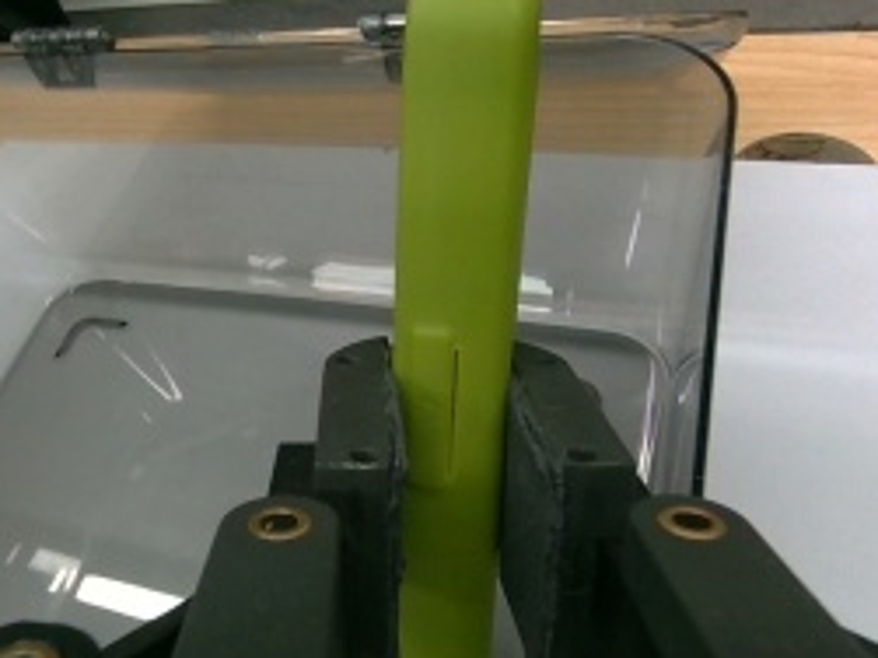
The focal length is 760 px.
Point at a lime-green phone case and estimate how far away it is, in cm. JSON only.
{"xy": [456, 288], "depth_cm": 8.5}
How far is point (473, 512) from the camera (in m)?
0.093
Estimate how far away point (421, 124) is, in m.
0.079
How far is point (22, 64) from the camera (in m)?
0.209
